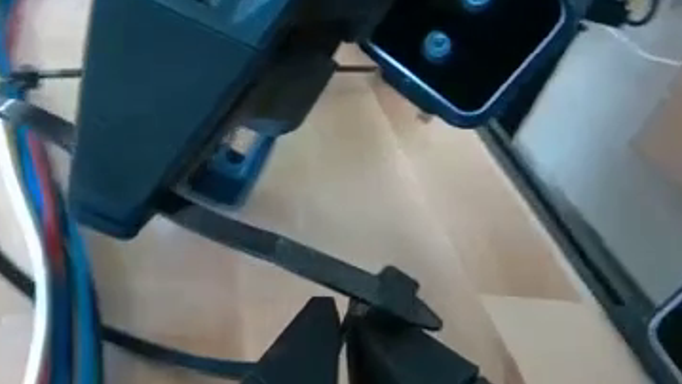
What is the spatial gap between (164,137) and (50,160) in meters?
0.126

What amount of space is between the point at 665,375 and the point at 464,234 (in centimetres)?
8.2

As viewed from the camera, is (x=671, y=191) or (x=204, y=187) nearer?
(x=204, y=187)

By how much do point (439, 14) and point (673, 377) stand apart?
5.49 inches

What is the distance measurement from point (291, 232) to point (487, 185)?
0.113m

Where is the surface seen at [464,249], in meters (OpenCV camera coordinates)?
(0.047, 0.022, 0.241)

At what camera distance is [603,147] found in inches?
103.67

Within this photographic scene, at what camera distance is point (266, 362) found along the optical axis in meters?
0.076

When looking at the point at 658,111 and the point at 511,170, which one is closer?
the point at 511,170

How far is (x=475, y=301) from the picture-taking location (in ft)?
0.714

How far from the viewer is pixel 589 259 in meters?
0.265

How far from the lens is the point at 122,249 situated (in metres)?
0.180

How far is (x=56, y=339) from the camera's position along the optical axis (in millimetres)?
145

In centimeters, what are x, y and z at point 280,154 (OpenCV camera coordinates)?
(-2.5, -1.5, 25.2)

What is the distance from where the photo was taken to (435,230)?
245mm

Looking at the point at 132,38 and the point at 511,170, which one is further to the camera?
the point at 511,170

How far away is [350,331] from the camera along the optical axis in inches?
3.60

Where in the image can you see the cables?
(50, 289)
